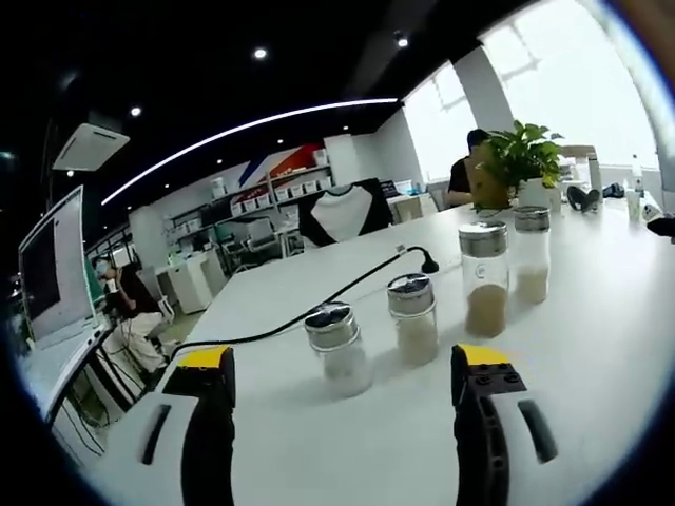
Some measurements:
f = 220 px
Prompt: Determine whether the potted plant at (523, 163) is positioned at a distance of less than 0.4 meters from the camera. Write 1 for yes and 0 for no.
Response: 0

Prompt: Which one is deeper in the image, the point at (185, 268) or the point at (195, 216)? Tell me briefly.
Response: The point at (195, 216) lies farther out.

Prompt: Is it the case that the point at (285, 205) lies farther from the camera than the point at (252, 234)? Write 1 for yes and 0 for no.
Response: 1

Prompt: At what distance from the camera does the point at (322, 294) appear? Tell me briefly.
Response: Around 0.46 meters.

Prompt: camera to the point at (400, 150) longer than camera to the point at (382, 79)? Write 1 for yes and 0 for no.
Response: 1

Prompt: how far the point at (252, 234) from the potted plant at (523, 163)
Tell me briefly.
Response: Roughly 4.27 meters.

